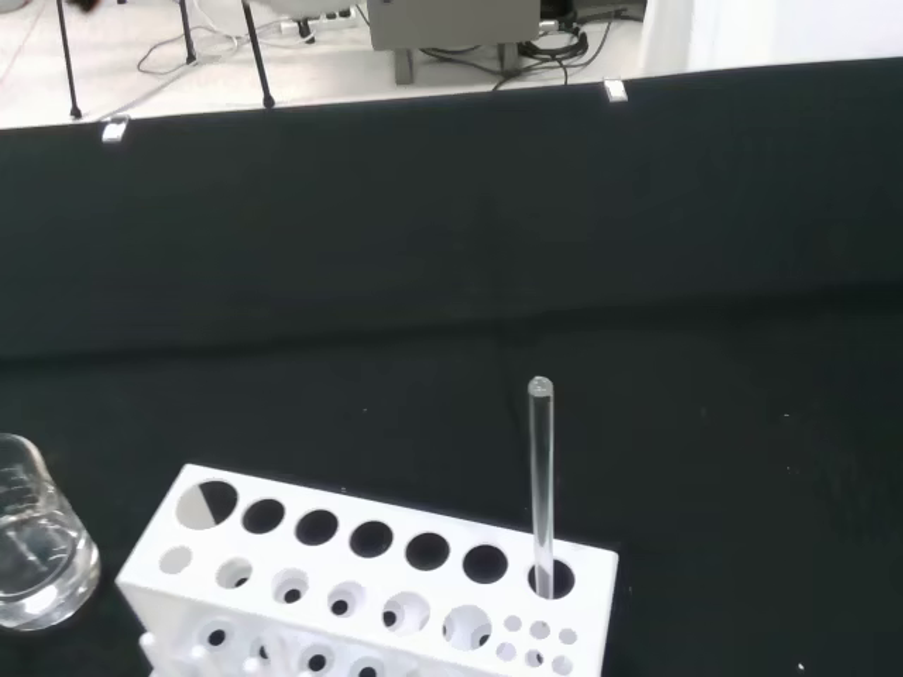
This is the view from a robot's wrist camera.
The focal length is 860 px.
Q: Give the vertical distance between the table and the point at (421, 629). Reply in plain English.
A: The point at (421, 629) is 3in above the table.
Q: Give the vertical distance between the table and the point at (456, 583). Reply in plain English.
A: The point at (456, 583) is 3in above the table.
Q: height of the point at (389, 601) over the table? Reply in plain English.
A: Measured up from the table, the point at (389, 601) is at 3in.
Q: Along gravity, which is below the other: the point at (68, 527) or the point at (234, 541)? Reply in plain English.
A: Of the point at (68, 527) and the point at (234, 541), the point at (68, 527) is lower.
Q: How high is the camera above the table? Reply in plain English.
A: The lens's height over the table is 18in.
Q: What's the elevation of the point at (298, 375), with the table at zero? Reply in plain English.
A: The point at (298, 375) is 0in above the table.
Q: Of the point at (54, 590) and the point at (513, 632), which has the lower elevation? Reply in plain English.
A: Of the point at (54, 590) and the point at (513, 632), the point at (54, 590) is lower.
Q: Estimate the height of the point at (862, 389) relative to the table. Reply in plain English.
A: Relative to the table, the height of the point at (862, 389) is 0in.
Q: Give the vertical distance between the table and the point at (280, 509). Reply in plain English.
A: Measured up from the table, the point at (280, 509) is at 3in.
